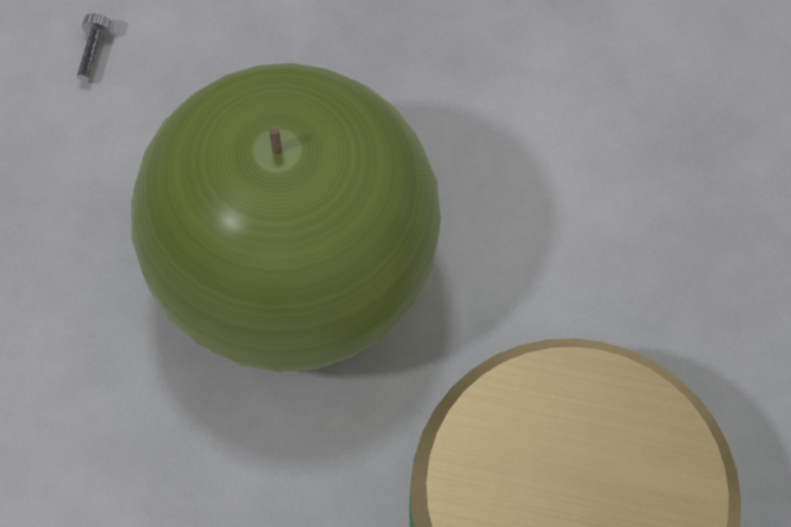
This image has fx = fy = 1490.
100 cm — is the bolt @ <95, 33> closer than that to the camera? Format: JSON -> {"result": true}
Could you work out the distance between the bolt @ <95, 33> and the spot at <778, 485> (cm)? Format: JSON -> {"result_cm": 24.7}
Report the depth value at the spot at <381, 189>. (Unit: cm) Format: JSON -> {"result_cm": 37.5}
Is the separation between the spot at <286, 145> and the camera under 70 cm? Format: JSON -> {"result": true}
